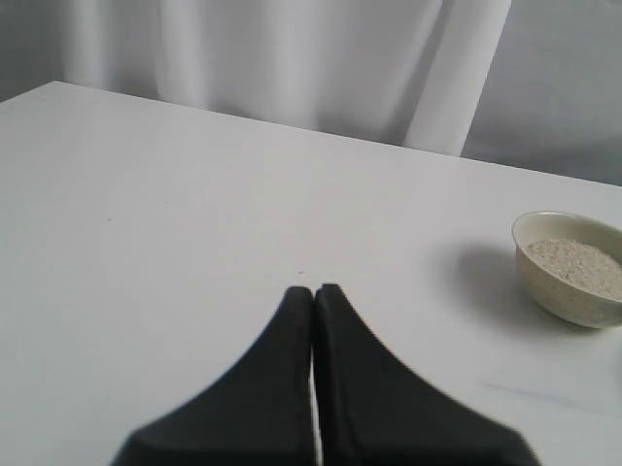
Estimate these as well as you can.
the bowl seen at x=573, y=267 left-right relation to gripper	Right
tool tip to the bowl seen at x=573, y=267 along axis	11 in
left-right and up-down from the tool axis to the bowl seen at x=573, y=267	Right: 9 in and down: 5 in
